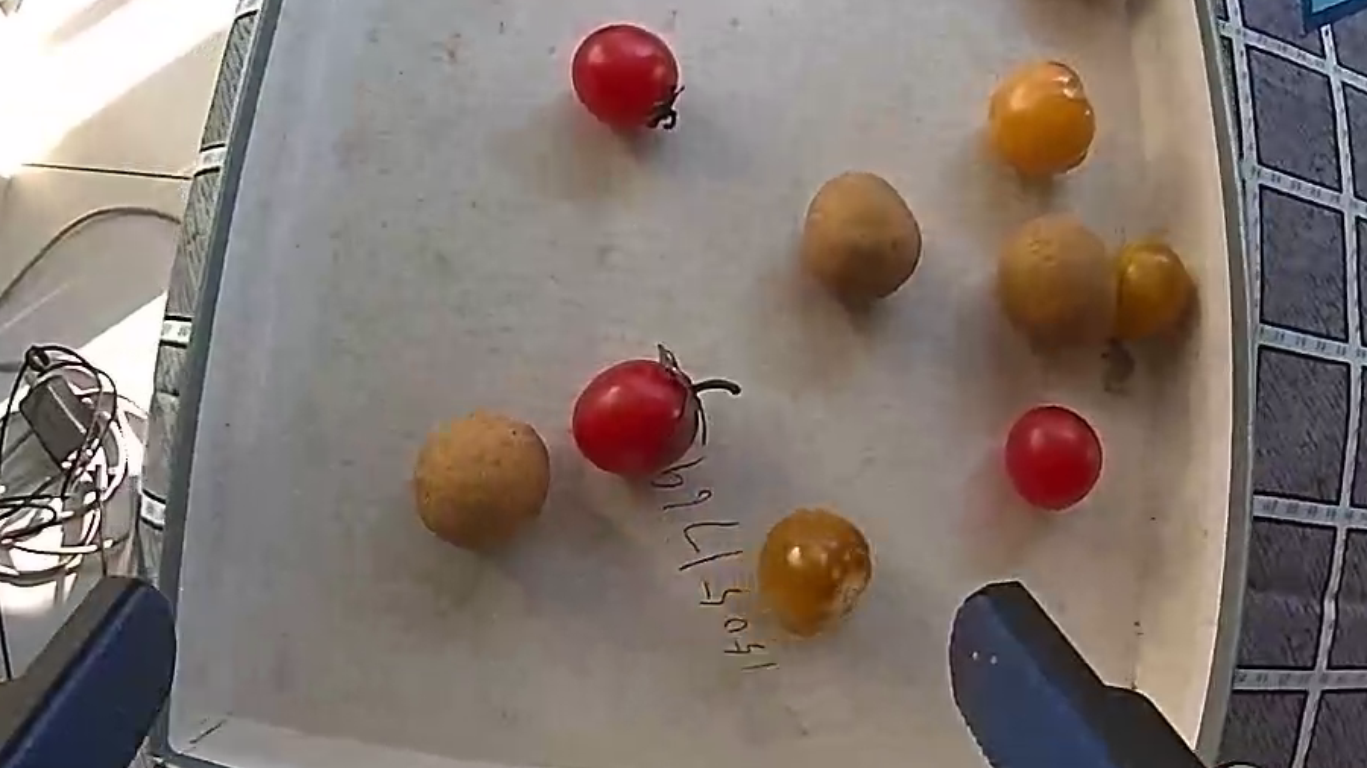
To fit around the brown fruit at (485, 468), the fingers should spread 26 mm.
Between the brown fruit at (485, 468) and the tray at (435, 242), the greater distance from the camera belongs to the tray.
